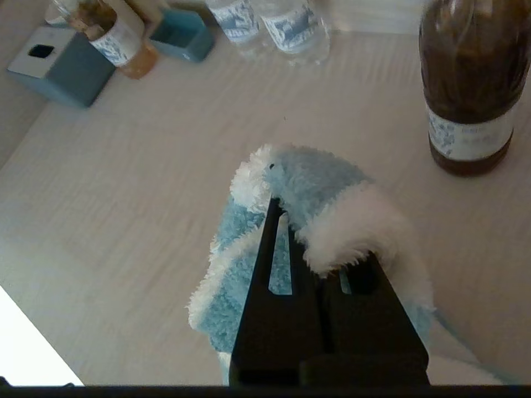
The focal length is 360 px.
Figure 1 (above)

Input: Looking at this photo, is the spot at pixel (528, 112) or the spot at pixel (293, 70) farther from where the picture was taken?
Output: the spot at pixel (293, 70)
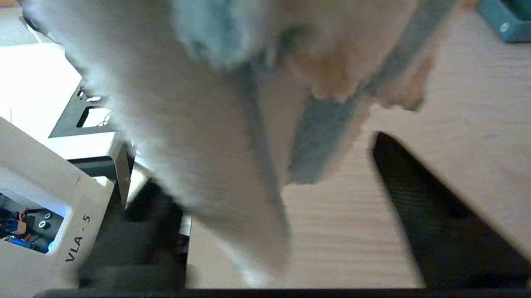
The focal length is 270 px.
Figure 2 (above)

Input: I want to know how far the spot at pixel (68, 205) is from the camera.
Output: 13.0in
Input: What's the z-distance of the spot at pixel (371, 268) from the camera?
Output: 8.7in
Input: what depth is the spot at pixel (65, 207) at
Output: 13.0in
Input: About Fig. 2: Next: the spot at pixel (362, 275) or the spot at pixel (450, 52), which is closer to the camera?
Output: the spot at pixel (362, 275)
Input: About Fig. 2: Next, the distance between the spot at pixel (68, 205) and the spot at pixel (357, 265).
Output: 13.4in
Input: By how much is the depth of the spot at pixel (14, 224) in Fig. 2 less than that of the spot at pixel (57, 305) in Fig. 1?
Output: 5.3in
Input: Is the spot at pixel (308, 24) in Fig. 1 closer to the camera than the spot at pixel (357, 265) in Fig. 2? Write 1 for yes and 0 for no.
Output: 0
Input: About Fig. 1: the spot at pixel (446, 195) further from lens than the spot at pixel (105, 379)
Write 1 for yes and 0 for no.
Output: 0
